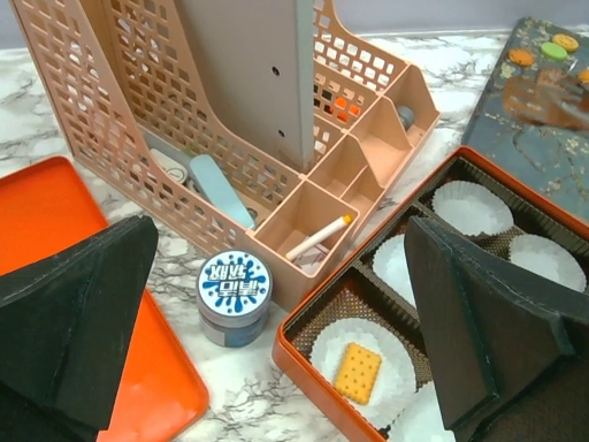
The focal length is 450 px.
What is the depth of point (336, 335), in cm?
41.6
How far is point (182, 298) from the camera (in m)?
0.430
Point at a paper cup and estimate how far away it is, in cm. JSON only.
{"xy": [323, 359], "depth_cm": 40.3}
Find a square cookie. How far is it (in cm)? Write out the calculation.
Pixel: (359, 371)
Edges: (339, 366), (375, 379)
Apparent size = sqrt((375 - 339)^2 + (379 - 366)^2) = 38 px
True size ≈ 3.4 cm
Depth = focal length * true size / apparent size = 450 * 3.4 / 38 = 40.3 cm
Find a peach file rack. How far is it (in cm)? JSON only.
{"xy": [99, 62], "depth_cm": 34.8}
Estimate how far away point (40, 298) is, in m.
0.085
